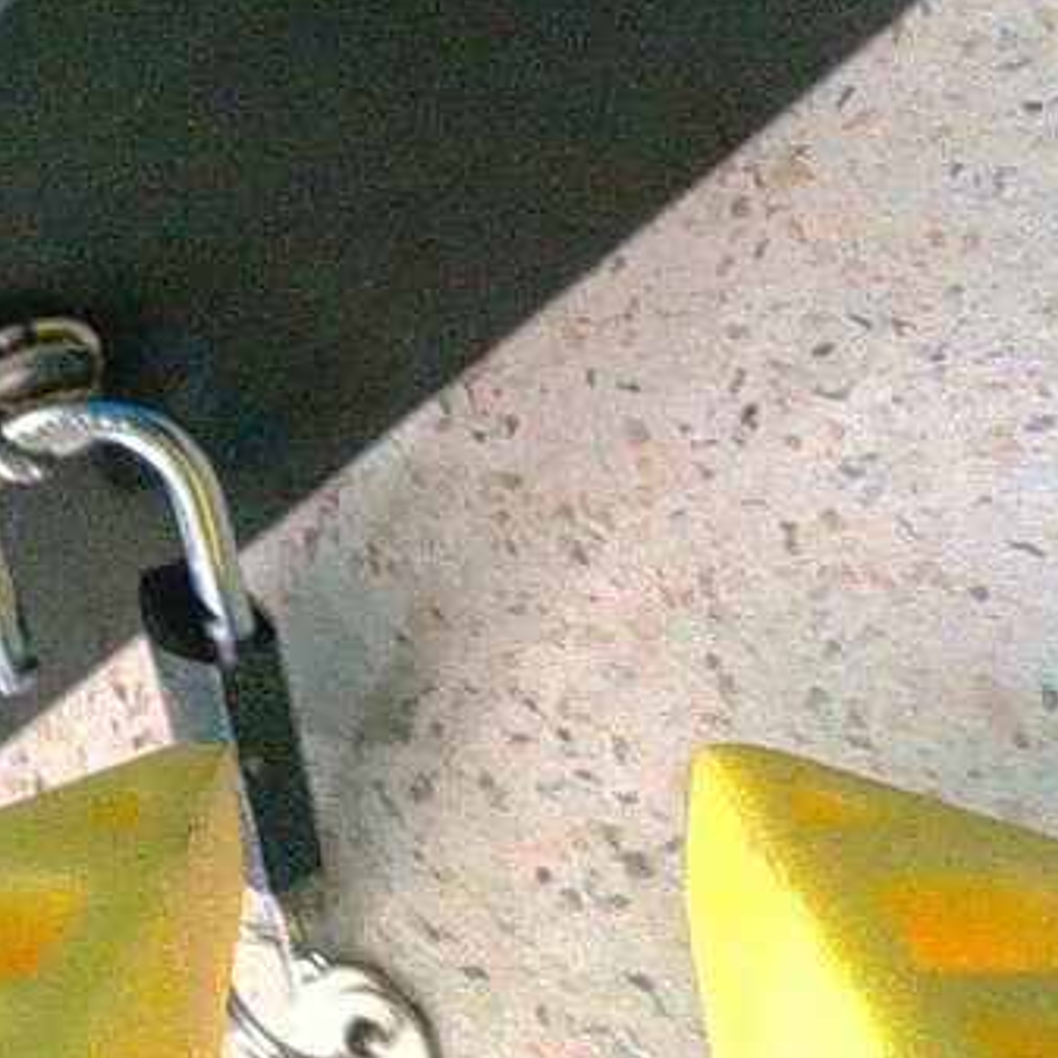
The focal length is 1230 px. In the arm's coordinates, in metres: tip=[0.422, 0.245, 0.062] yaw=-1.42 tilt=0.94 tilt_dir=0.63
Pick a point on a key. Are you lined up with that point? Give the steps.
Key: at (340, 1037)
Spot straight below the gripper: (700, 797)
Gap right in the image ≈ -0.048 m
Gap up in the image ≈ -0.027 m
Image right, in the arm's axes = (cos(yaw), sin(yaw)) = (cos(-1.42), sin(-1.42)) = (0.150, -0.989)
Image up, in the arm's axes = (-sin(yaw), cos(yaw)) = (0.989, 0.150)
Move = gap right · image right + gap up · image up = -0.048 · (0.150, -0.989) + (-0.027) · (0.989, 0.150) = (-0.034, 0.043) m
Target = tip + move = (0.422, 0.245) + (-0.034, 0.043) = (0.388, 0.288) m
Length of the move = √((-0.034)² + 0.043²) = 0.055 m
Lined up (within 0.02 m)? 0.055 ≥ 0.02, so no
